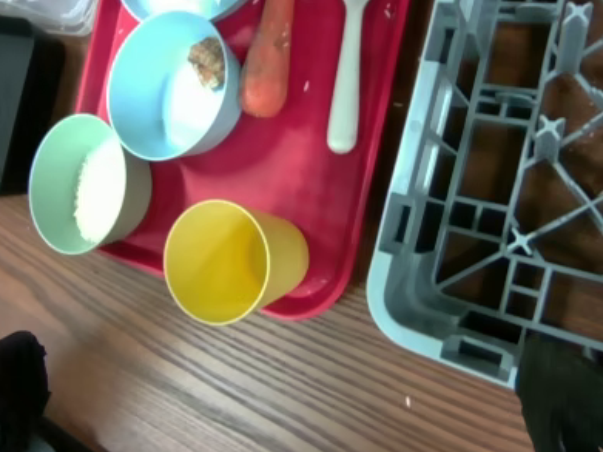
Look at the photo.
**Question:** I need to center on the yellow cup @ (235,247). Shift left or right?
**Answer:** That's left.

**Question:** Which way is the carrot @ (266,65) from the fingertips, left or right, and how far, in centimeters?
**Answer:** About 1.3 centimeters to the left.

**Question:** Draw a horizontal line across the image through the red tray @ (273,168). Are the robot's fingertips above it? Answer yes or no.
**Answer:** No.

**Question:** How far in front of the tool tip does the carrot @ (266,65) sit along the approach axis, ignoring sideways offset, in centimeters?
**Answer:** 28.8 centimeters.

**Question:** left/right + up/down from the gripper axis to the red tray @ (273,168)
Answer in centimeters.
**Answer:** The in-plane displacement from the gripper axis to the red tray @ (273,168) amounts to 0.7 centimeters to the left and 8.4 centimeters down.

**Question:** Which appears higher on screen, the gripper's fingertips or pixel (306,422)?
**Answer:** The gripper's fingertips are higher in the camera image.

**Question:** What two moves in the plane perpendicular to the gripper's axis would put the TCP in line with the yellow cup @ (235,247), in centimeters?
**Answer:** Shift 3.5 centimeters to the left and 13.0 centimeters down.

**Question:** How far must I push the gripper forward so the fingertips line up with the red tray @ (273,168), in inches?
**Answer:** I'd say 11.1 inches.

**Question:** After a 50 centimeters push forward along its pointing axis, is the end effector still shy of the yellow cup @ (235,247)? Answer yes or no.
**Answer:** no

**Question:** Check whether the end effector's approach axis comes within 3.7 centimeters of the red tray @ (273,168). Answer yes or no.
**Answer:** no

